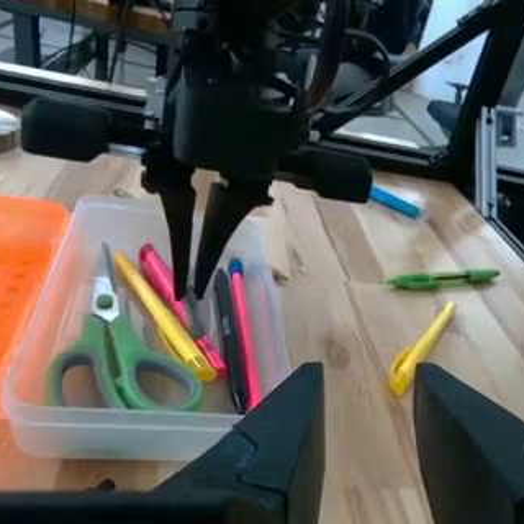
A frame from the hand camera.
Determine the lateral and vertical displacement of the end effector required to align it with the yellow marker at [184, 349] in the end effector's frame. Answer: Left by 9.5 cm, then down by 7.7 cm
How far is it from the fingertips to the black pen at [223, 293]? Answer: 27.8 cm
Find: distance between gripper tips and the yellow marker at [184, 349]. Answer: 22.0 cm
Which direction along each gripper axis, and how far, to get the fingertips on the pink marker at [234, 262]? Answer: Left by 8.4 cm, then down by 5.9 cm, then forward by 30.0 cm
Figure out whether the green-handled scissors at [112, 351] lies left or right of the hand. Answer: Left
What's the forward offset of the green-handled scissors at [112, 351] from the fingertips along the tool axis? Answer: 17.0 cm
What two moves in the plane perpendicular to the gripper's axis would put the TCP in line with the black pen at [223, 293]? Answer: Left by 8.5 cm, then down by 6.9 cm
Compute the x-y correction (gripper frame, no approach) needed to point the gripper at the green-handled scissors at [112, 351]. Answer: Left by 13.1 cm, then down by 7.2 cm
